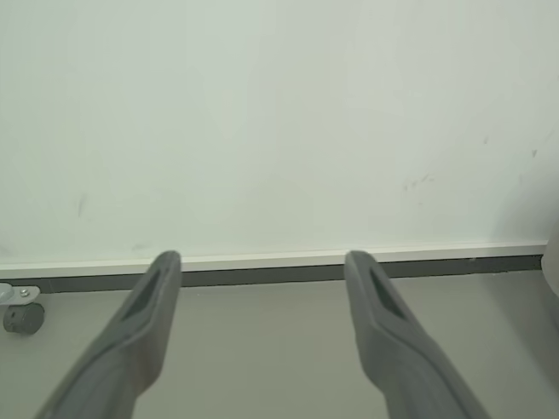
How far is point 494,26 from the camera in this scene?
1.966 feet

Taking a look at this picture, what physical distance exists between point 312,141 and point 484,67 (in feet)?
0.883

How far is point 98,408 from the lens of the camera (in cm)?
6.6

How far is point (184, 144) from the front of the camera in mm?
645

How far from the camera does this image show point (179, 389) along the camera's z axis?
0.595 m

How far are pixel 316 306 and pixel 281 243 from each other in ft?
0.432

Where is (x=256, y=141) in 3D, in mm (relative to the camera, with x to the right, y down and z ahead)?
(-34, -105, 653)

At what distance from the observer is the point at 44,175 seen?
25.52 inches

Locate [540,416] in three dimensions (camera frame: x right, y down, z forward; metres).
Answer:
(0.373, 0.293, 0.559)

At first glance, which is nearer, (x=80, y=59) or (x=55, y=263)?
(x=80, y=59)

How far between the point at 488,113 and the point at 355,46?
240mm

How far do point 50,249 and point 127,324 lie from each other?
2.416 ft

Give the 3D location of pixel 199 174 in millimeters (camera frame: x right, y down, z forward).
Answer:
(-127, -57, 671)

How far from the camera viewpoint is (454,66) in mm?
621

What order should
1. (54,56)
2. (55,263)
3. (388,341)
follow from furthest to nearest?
(55,263) > (54,56) > (388,341)

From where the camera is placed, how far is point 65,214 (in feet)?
2.247

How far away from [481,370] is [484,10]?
525 millimetres

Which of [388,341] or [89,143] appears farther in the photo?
[89,143]

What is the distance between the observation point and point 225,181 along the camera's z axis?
68.2 centimetres

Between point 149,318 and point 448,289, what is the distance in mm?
788

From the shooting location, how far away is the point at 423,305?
74.8 centimetres

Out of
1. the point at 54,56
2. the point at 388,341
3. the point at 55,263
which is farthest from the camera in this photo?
the point at 55,263
